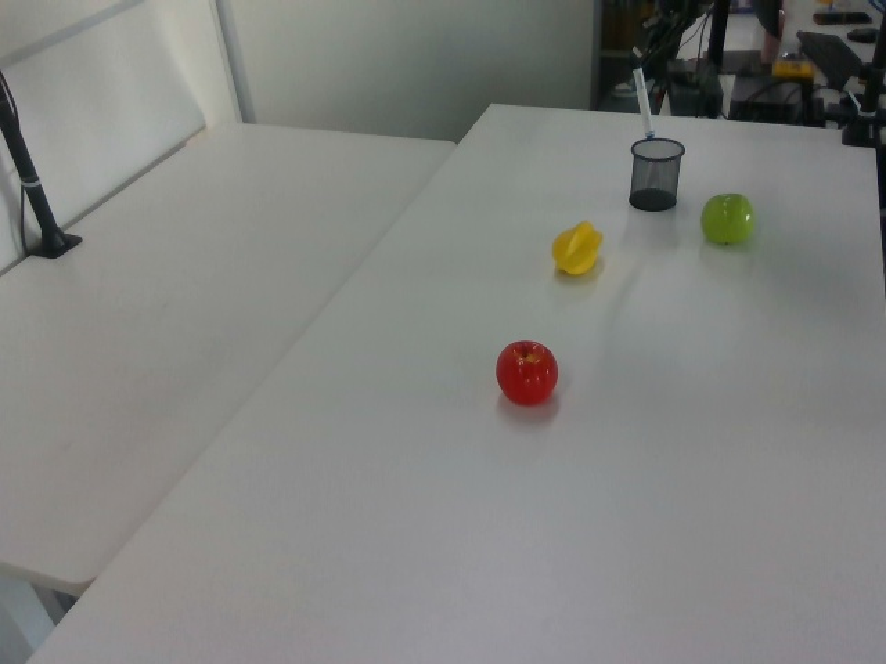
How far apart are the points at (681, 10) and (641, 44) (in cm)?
8.3
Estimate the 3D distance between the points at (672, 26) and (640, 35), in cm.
4.9
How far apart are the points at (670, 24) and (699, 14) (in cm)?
4.6
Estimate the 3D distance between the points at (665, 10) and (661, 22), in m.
0.018
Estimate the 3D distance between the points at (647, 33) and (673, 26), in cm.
4.6
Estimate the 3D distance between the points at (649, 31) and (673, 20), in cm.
4.7
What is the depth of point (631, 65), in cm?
136.6
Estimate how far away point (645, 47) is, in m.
1.314
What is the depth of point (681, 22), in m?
1.306
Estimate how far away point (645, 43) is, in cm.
130.0
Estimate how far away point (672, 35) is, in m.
1.327
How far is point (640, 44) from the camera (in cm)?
132.0
